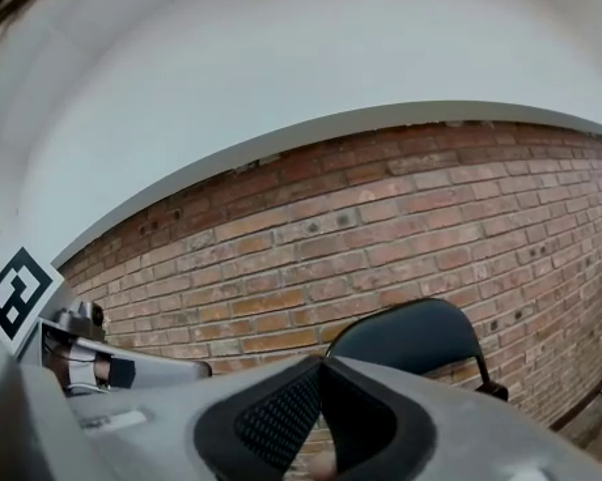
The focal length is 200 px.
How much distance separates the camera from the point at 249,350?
543 mm

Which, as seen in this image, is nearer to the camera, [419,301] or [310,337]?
[419,301]

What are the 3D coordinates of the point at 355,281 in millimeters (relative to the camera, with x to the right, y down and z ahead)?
(144, 110, 506)

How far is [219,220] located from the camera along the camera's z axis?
61.1 cm

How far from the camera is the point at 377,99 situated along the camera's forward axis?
1.346ft

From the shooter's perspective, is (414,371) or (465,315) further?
(465,315)

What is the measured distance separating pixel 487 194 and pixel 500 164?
14.3 cm

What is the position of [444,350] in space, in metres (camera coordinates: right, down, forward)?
(0.352, 0.272, 0.372)

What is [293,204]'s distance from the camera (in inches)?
22.27

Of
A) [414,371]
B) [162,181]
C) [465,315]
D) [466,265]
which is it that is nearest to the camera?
[414,371]

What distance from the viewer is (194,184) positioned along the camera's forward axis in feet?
2.128

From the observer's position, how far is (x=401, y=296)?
47.6 cm

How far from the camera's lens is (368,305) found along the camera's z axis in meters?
0.491

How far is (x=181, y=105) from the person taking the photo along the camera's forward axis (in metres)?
0.519

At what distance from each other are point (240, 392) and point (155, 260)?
78.6 cm

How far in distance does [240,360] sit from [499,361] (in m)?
0.836

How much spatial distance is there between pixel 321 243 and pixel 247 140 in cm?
32.5

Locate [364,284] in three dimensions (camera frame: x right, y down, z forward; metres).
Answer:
(0.168, 0.116, 0.500)

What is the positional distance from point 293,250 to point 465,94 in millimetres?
649

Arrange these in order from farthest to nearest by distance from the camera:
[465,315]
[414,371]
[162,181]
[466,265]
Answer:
[162,181], [466,265], [465,315], [414,371]

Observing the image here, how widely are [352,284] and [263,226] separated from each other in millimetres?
299

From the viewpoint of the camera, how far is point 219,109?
19.22 inches

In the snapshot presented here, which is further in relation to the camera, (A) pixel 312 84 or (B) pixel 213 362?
(B) pixel 213 362
